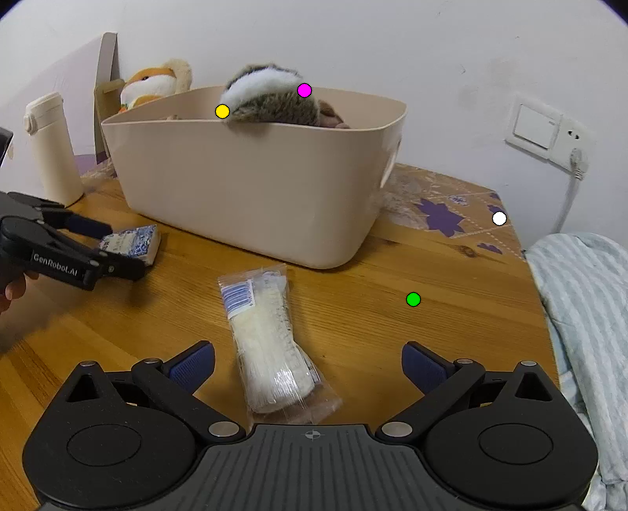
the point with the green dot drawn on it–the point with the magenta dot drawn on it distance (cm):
17
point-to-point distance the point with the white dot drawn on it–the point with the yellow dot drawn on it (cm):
36
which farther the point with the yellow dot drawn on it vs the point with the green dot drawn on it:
point with the green dot drawn on it
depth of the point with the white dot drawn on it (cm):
34
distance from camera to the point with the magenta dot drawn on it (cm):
15
